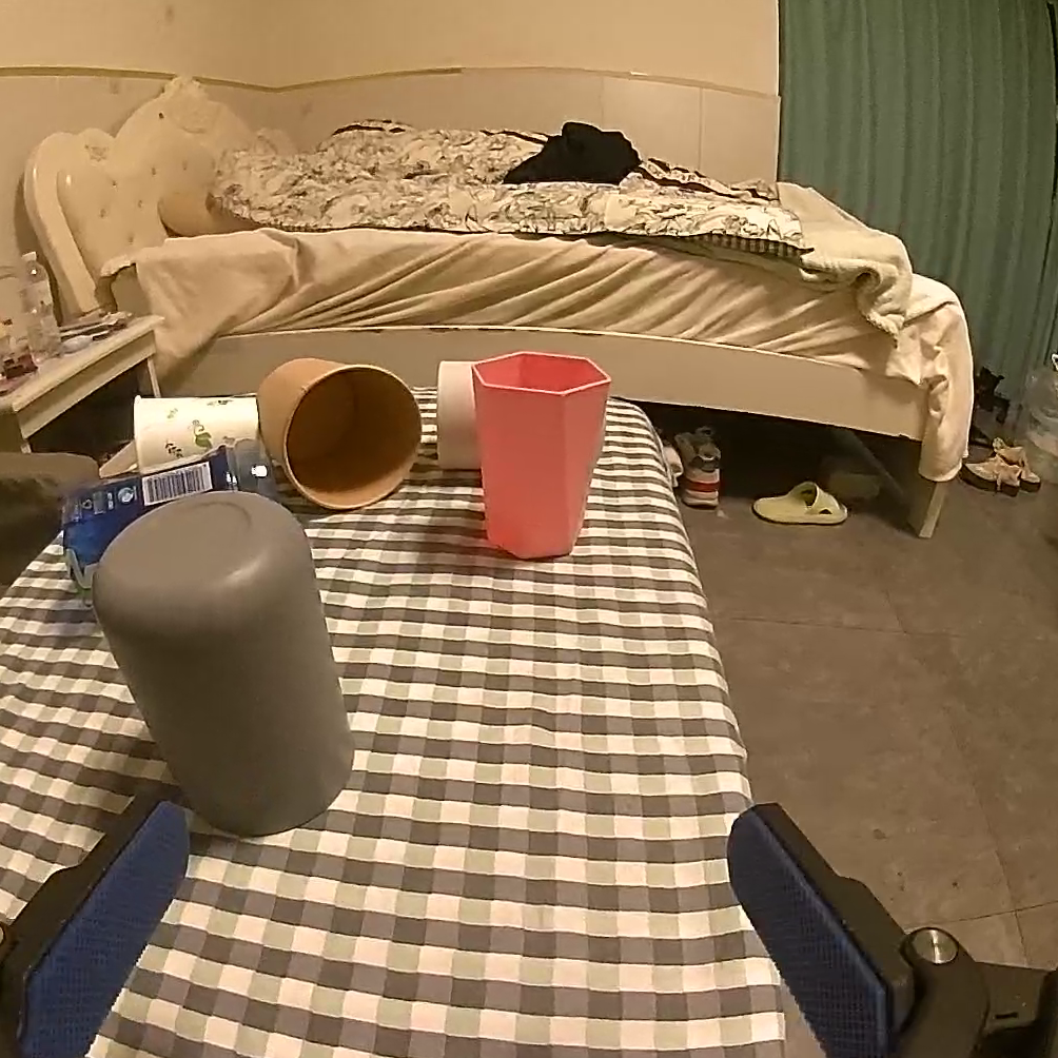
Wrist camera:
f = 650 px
1. Q: distance between the bed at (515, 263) and the brown paper cup at (345, 429)? (in m)
0.898 m
2. Tell me how wide the pink cup at (539, 452) is. (in m)
0.061 m
3. How far is the table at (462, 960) from me, looking through this camera? (in m)
0.178 m
4. Which sits in front relative to the camera, the brown paper cup at (345, 429) or the pink cup at (539, 452)?
The pink cup
5. Depth to the bed, please. (in m)
1.119 m
